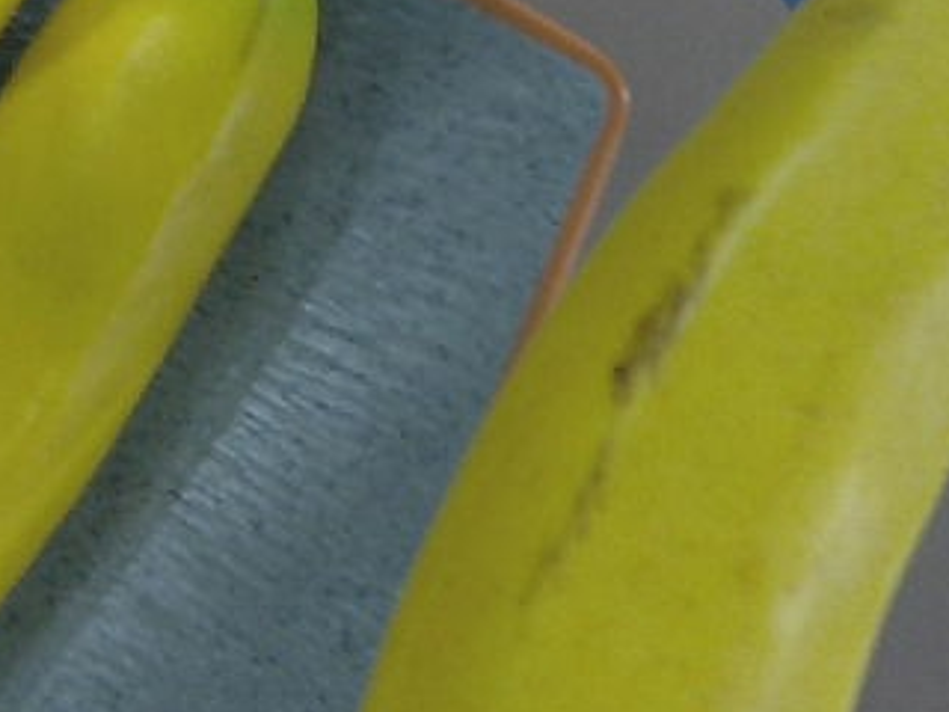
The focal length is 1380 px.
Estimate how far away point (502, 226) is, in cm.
21.8
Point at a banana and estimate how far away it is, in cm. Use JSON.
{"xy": [621, 666], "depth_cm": 10.9}
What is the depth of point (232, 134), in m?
0.19
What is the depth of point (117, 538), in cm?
21.8
